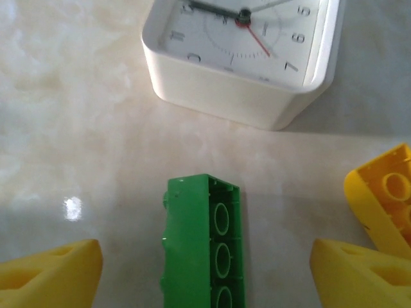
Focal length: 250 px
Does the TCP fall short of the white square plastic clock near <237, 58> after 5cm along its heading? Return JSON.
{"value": true}

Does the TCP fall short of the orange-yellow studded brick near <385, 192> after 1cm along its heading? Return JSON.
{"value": true}

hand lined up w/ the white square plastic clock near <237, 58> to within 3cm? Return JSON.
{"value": false}

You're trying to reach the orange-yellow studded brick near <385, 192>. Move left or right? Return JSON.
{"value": "right"}

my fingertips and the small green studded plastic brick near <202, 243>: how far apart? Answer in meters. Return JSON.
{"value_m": 0.005}

